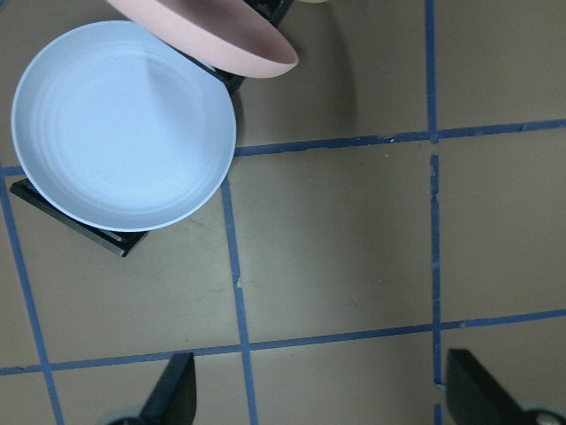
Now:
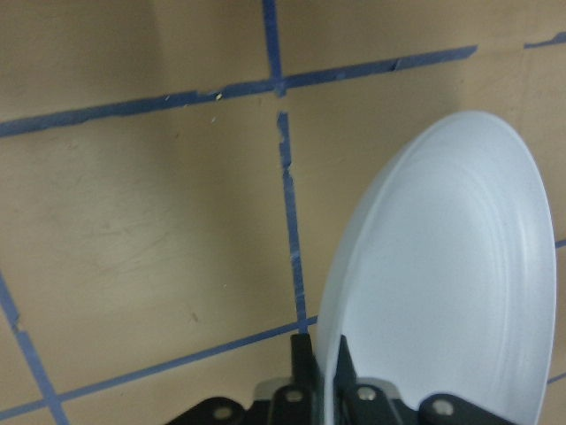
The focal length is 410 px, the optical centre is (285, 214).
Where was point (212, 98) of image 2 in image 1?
[387, 141]
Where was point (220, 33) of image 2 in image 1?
[398, 100]
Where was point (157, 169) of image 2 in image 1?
[345, 186]
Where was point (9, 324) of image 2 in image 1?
[232, 281]
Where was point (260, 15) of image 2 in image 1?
[426, 90]
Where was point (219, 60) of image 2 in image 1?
[396, 117]
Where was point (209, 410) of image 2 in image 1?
on the gripper
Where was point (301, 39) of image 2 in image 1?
[452, 105]
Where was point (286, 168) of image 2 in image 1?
[434, 195]
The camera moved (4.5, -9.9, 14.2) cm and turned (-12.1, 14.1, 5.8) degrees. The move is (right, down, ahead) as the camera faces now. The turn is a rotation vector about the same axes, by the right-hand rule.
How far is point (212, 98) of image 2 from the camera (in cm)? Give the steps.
In image 1: (387, 141)
Lens distortion: small
Corrected for the turn = (387, 141) rotated by (12.1, -14.1, -5.8) degrees = (274, 45)
Disparity in x = 274 - 212 = 62 px
Pixels from centre = 274 - 285 = -11 px
Depth = (focal length * move right - pixels from centre * move ahead) / disparity = (410 * 4.5 - (-11) * 14.2) / 62 = (1845 - (-156.2)) / 62 = 2001.2 / 62 = 32.3 cm
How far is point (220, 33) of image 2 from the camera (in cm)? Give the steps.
In image 1: (398, 100)
Lens distortion: small
Corrected for the turn = (398, 100) rotated by (12.1, -14.1, -5.8) degrees = (282, -2)
Disparity in x = 282 - 220 = 62 px
Pixels from centre = 282 - 285 = -3 px
Depth = (focal length * move right - pixels from centre * move ahead) / disparity = (410 * 4.5 - (-3) * 14.2) / 62 = (1845 - (-42.6)) / 62 = 1887.6 / 62 = 30.4 cm
